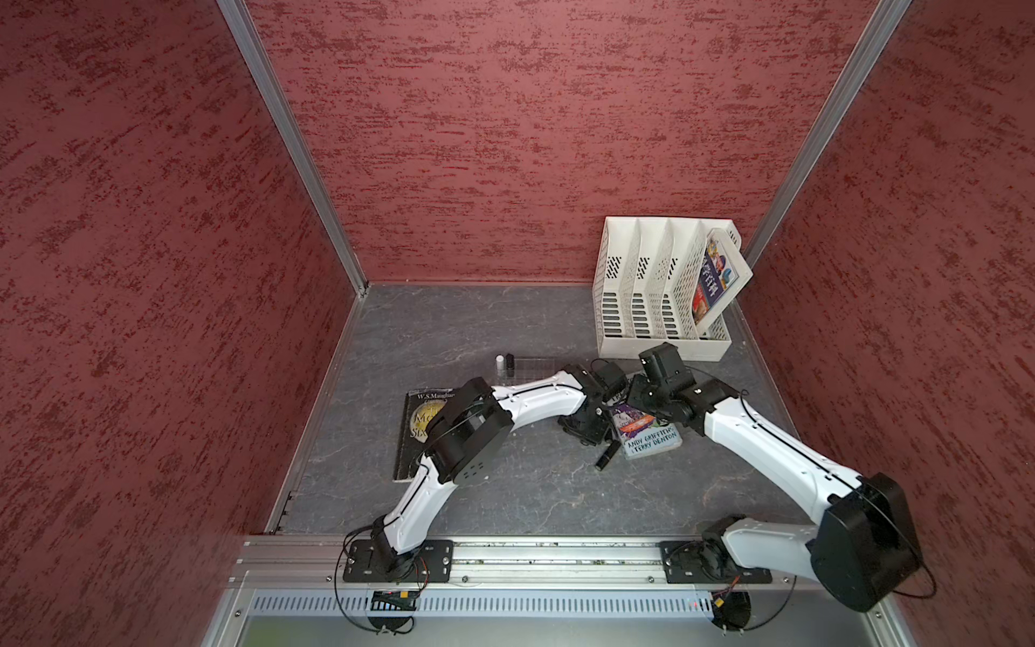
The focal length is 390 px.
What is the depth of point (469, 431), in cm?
56.0
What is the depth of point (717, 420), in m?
0.558
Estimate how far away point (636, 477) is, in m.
0.866
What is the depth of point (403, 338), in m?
1.105
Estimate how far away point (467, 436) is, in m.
0.549
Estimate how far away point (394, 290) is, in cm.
122.0
